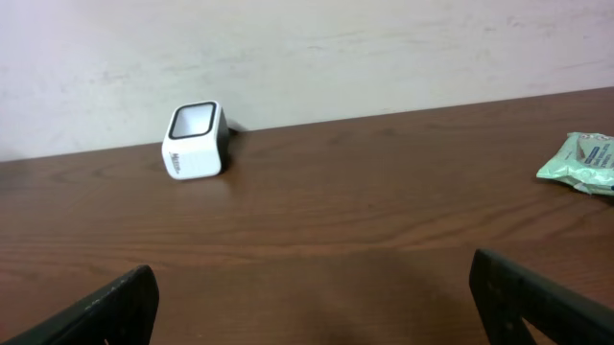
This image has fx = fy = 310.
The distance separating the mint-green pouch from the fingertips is 39 centimeters.
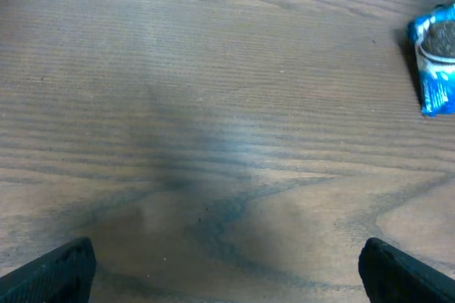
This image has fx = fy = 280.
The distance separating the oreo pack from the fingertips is 28 centimeters.
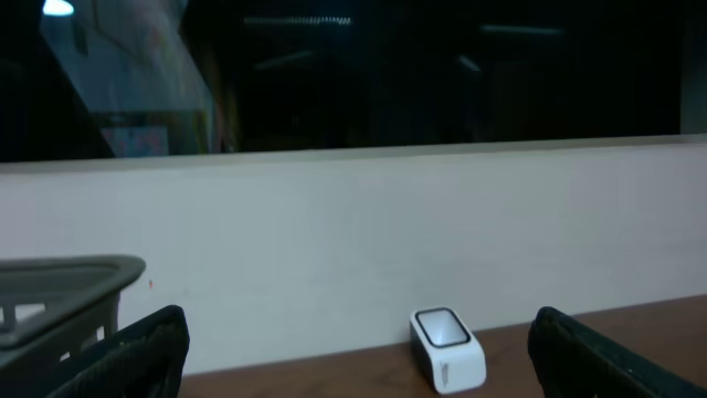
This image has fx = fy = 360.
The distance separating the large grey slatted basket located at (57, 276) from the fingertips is 35 centimeters.
